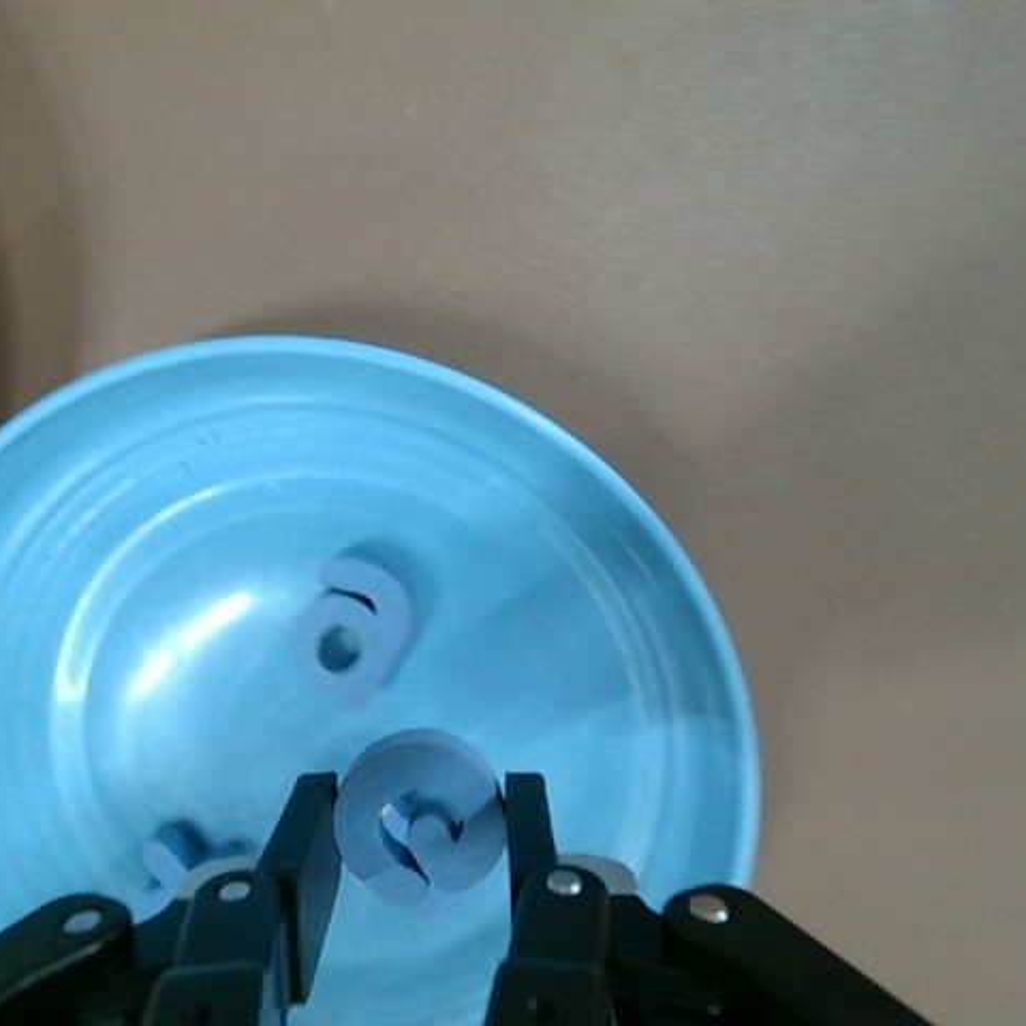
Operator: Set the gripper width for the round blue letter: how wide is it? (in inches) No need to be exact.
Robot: 1 in
